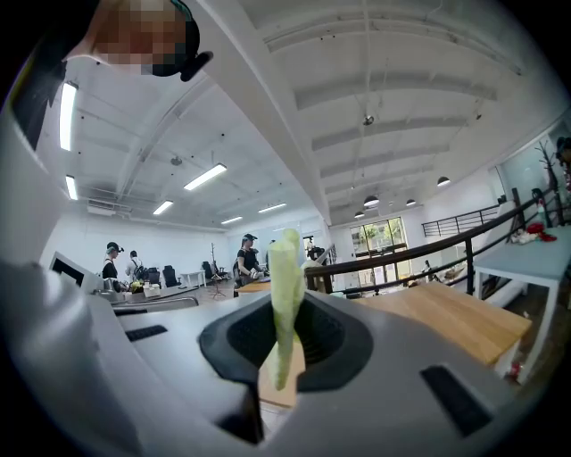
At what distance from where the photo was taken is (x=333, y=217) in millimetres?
6601

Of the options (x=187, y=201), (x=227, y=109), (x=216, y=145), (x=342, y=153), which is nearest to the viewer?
(x=227, y=109)

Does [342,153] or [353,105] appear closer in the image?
[353,105]

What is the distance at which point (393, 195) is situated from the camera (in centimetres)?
532.5

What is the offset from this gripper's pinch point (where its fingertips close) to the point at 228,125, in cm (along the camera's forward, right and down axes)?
(197.7, -114.5, -192.0)

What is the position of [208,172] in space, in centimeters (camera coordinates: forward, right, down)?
(214.4, -148.0, -93.5)

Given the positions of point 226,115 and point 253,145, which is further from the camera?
point 253,145

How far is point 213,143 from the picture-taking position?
2393 millimetres

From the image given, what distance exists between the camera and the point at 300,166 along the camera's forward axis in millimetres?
1589

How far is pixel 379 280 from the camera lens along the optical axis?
5.543 meters

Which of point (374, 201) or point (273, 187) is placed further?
point (273, 187)

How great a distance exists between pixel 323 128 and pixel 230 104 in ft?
6.364

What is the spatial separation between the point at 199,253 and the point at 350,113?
6957 mm

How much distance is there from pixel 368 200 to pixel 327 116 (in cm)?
261.6

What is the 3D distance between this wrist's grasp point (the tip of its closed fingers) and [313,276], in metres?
1.042

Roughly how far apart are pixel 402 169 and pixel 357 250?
4.047 metres

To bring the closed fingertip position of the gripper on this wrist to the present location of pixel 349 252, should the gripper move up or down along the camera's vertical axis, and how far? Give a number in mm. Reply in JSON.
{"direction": "down", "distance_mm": 1314}

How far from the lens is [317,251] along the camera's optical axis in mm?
4107

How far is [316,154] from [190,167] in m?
3.349

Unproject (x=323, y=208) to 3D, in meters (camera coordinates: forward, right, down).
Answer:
(4.027, 1.027, -0.480)

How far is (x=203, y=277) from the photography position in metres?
5.030

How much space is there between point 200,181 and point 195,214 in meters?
3.485

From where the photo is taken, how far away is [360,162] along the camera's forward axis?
3.800 metres

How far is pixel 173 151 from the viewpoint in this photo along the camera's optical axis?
217.7 centimetres

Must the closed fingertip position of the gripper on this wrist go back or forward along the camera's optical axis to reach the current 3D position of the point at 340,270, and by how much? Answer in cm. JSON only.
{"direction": "forward", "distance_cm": 88.0}

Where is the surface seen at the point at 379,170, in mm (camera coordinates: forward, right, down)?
(4076, 3185, -1920)

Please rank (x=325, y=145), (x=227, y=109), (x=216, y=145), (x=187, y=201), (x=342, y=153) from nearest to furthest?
(x=227, y=109)
(x=216, y=145)
(x=325, y=145)
(x=342, y=153)
(x=187, y=201)
